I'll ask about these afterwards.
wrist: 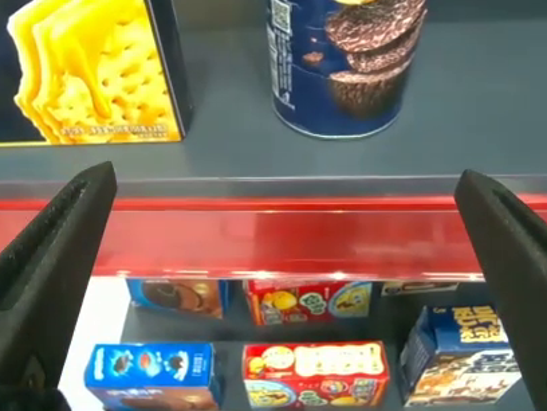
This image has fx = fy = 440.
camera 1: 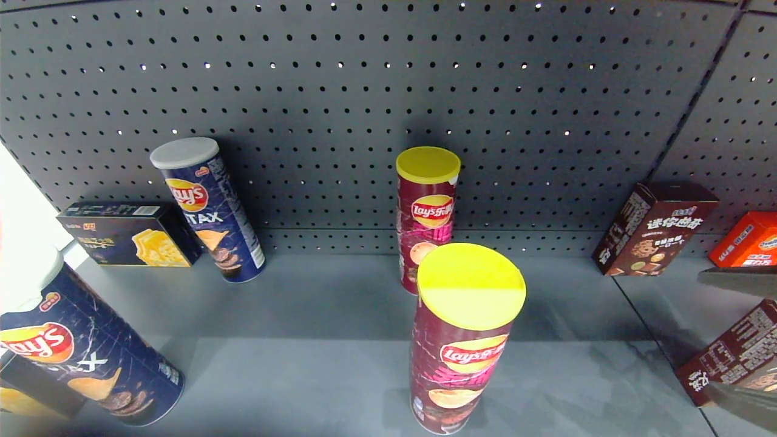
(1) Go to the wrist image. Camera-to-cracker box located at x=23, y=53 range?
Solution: 17.3 cm
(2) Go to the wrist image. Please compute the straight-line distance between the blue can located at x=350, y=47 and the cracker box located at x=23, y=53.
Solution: 13.2 cm
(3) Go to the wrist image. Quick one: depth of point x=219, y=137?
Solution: 21.0 cm
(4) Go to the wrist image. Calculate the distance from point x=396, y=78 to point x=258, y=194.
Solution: 7.7 cm
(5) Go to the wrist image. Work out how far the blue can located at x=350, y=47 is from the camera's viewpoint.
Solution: 17.3 cm
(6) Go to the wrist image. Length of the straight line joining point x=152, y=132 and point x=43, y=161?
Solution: 5.4 cm
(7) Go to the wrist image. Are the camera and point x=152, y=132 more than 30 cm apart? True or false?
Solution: false
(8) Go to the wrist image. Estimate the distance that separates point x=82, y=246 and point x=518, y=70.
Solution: 23.5 cm
